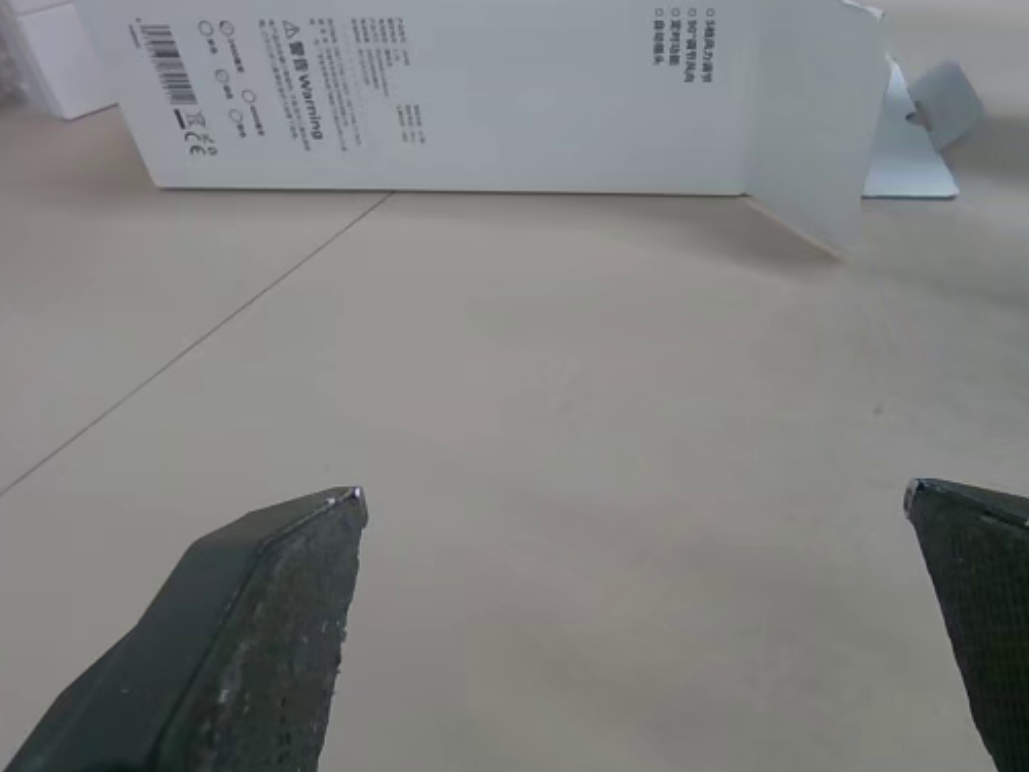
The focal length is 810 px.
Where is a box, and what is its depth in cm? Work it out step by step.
Pixel: (723, 81)
Endpoints: (96, 44), (878, 113)
Span in the image = √((878 − 96)² + (113 − 44)²) = 785 px
True span ≈ 29.1 cm
Depth = focal length × true span ÷ span in the image = 810 × 29.1 ÷ 785 = 30.0 cm
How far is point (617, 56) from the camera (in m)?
0.301
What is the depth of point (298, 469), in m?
0.222
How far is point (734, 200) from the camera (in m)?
0.333
